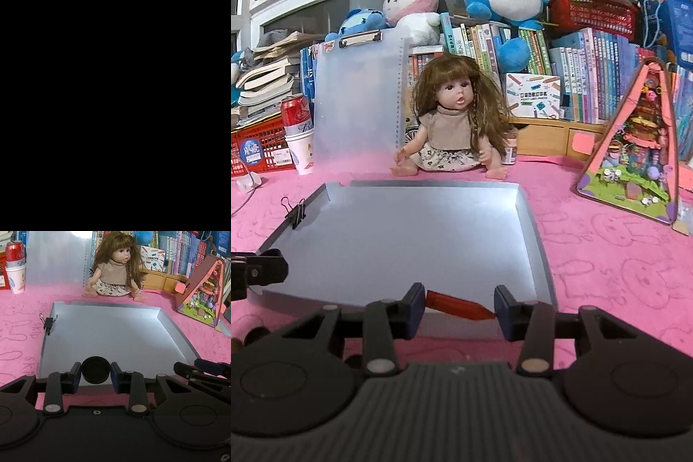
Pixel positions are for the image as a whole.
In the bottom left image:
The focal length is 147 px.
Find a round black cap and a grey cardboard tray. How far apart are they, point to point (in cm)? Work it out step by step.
Round black cap: pixel (96, 372), depth ≈ 15.8 cm
Grey cardboard tray: pixel (117, 344), depth ≈ 30.1 cm
Offset across the image ≈ 4.7 cm
Depth offset = 30.1 − 15.8 = 14.3 cm
Straight-line distance = √(offset across the image² + depth offset²) = √(4.7² + 14.3²) = 15.1 cm
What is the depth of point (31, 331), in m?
0.304
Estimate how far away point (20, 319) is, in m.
0.336
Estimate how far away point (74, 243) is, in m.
0.428
